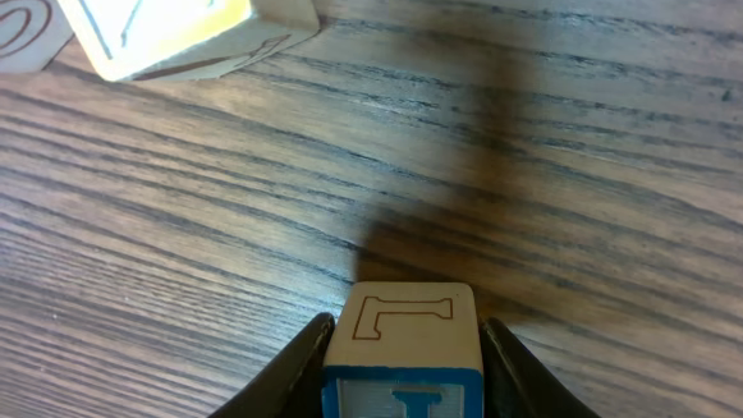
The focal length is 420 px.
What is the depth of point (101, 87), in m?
0.10
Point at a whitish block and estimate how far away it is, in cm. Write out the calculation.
Position in the image: (402, 361)
Opposite edges: (328, 350), (480, 350)
Span in pixels = 480 − 328 = 152 px
Physical span ≈ 2.8 cm
Distance from the camera = focal length × physical span ÷ span in pixels = 420 × 2.8 ÷ 152 = 7.7 cm
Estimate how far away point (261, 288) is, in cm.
10.9
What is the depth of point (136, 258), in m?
0.11
